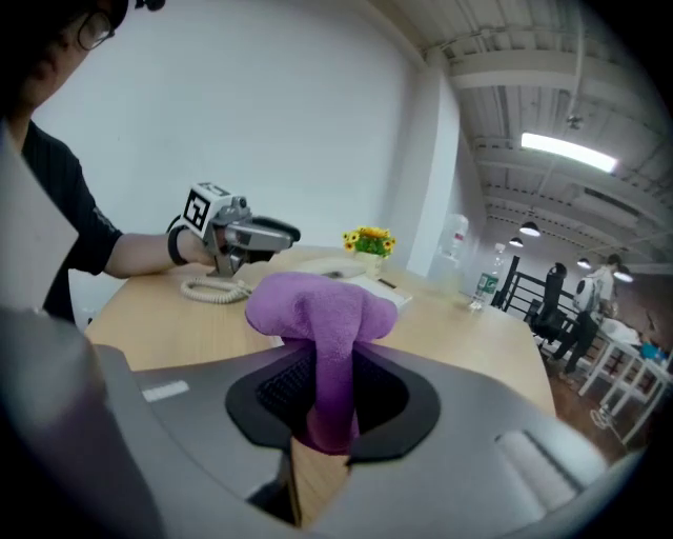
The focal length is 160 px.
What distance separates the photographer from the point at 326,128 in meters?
0.70

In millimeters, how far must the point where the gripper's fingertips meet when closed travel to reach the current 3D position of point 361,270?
212

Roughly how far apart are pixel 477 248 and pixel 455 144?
3.97 m

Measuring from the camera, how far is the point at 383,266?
717 mm

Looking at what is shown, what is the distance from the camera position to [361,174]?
92.3cm

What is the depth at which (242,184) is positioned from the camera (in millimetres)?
585

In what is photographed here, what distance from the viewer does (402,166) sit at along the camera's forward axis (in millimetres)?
1117

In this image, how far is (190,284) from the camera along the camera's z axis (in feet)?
0.76

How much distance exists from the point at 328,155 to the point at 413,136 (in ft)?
2.77

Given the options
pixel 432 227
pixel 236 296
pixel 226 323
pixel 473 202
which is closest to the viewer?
pixel 226 323

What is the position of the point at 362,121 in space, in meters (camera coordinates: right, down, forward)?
(0.151, -0.902, 0.787)

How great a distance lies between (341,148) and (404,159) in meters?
0.64

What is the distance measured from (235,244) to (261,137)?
64.8 centimetres

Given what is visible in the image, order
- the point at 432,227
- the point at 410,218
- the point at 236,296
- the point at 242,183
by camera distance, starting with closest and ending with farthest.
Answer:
the point at 236,296
the point at 242,183
the point at 410,218
the point at 432,227

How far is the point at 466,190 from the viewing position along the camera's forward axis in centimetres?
230.2

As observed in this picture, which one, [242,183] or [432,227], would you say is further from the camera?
[432,227]

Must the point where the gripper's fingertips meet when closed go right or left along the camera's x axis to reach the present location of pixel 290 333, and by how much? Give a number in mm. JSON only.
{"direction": "left", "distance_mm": 26}

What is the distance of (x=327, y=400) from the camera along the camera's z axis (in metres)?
0.09

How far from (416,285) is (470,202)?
346.3 centimetres

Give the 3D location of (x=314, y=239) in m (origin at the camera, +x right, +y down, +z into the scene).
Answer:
(-0.132, -0.147, 0.885)

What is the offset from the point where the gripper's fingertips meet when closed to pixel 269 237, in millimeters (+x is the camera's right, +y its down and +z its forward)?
(-97, -96, 122)

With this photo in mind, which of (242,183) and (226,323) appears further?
(242,183)

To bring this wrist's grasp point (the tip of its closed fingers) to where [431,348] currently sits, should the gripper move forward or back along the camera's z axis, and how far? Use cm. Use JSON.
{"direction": "forward", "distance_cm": 12.5}

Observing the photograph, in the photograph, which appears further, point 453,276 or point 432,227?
point 432,227

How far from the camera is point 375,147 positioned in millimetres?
915

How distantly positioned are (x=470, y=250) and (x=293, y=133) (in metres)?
4.62

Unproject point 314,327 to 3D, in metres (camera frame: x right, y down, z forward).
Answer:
(-0.015, 0.040, 0.097)
